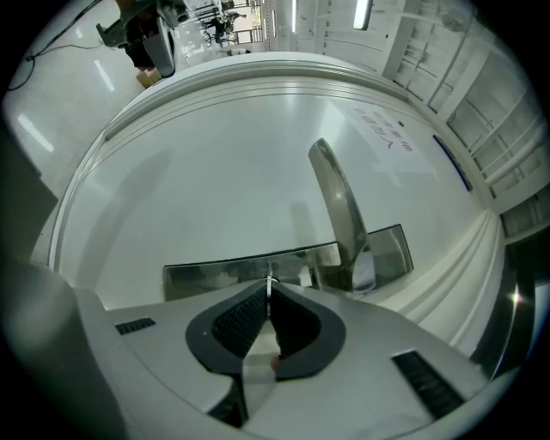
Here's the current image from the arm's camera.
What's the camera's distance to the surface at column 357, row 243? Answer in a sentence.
Along the camera's viewing axis, the surface at column 357, row 243 is 77 mm out.

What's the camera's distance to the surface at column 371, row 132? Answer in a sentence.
Along the camera's viewing axis, the surface at column 371, row 132 is 231 mm out.

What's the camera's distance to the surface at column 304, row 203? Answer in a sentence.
Along the camera's viewing axis, the surface at column 304, row 203 is 163 mm out.

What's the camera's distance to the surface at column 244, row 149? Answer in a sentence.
Along the camera's viewing axis, the surface at column 244, row 149 is 203 mm out.

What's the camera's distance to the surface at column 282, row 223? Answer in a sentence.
Along the camera's viewing axis, the surface at column 282, row 223 is 153 mm out.

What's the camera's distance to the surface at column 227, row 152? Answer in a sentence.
Along the camera's viewing axis, the surface at column 227, row 152 is 202 mm out.

